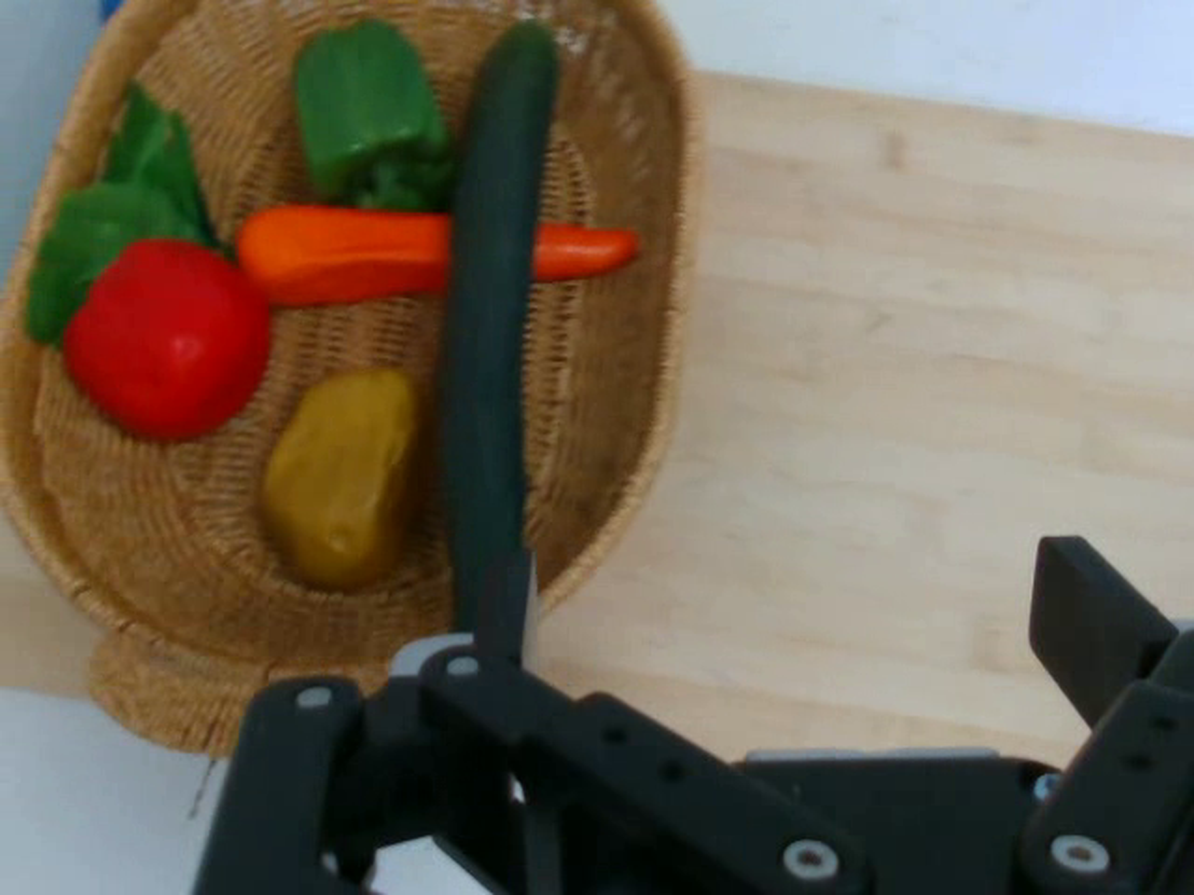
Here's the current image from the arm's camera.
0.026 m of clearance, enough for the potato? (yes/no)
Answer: no
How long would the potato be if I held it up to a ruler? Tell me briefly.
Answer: In the real world, the longest dimension of the potato is about 0.089 m.
